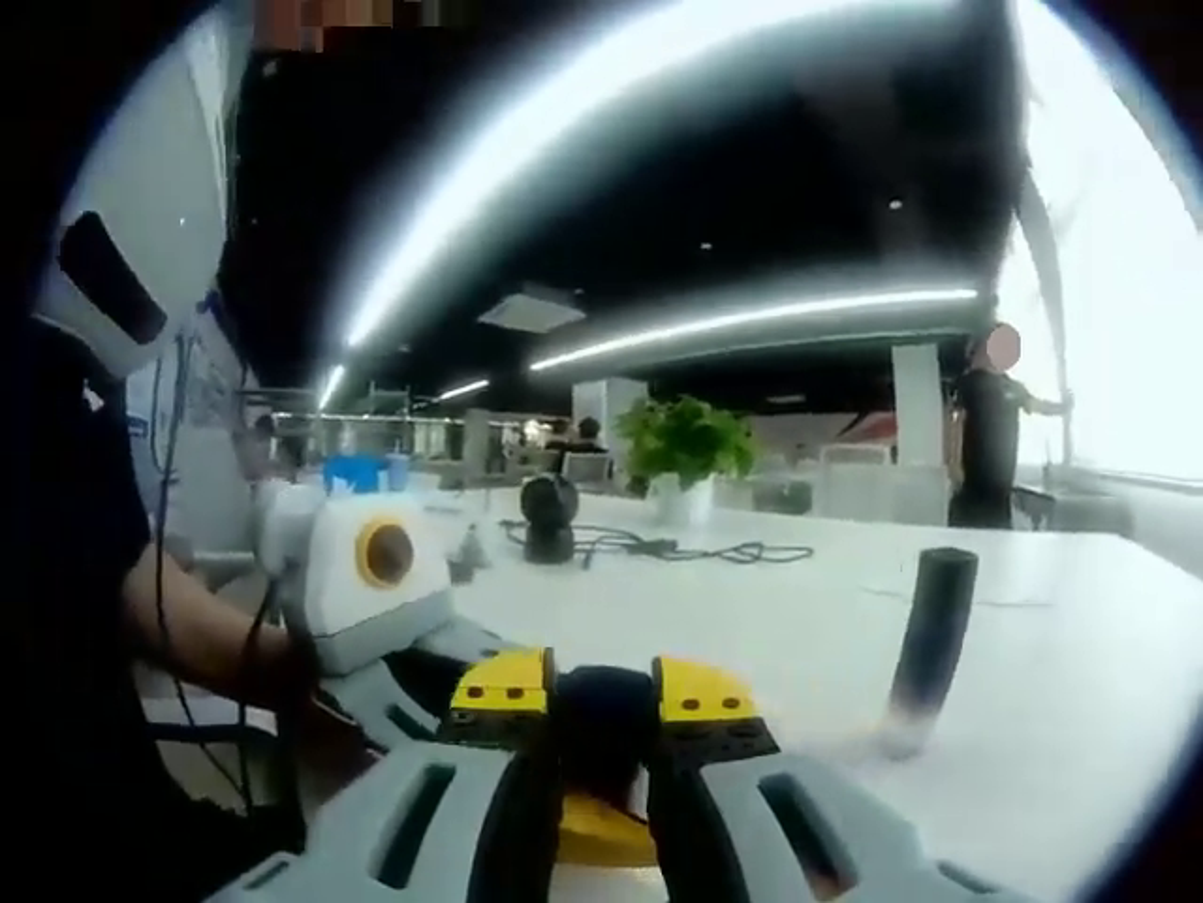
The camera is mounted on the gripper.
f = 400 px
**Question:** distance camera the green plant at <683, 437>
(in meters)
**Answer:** 0.873 m.

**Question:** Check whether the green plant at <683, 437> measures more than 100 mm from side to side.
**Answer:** Yes.

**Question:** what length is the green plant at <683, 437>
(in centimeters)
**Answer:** 29.1 cm.

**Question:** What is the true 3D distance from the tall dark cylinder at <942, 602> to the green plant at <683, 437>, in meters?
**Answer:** 0.745 m.

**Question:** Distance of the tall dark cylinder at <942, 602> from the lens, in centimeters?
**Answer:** 13.9 cm.

